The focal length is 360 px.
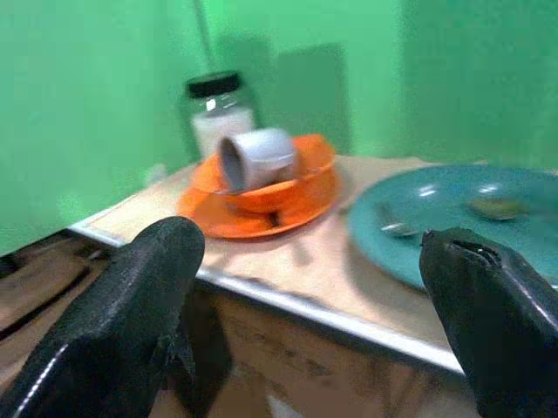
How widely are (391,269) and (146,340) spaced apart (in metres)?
0.231

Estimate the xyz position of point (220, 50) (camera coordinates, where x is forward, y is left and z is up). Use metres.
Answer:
(0.618, 0.108, 0.279)

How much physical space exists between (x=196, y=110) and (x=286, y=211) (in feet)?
0.935

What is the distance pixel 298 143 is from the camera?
0.510 m

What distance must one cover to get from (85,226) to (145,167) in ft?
0.445

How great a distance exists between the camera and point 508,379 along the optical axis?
0.066 m

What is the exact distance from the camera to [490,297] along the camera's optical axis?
70 millimetres

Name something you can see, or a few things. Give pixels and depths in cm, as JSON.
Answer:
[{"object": "tipped grey cup", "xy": [257, 158], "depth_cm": 41.0}]

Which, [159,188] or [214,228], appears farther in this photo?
[159,188]

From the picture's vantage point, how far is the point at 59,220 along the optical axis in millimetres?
510

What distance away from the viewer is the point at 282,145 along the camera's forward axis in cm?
42.4

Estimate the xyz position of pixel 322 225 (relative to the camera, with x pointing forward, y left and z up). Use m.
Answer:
(0.398, -0.045, -0.018)

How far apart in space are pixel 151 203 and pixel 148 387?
1.649ft

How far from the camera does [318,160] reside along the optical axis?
1.511 feet

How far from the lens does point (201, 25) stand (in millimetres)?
606

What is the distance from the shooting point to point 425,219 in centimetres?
36.7

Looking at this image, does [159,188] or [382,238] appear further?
[159,188]

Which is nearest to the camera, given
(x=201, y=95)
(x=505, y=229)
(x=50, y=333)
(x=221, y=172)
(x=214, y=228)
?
(x=50, y=333)
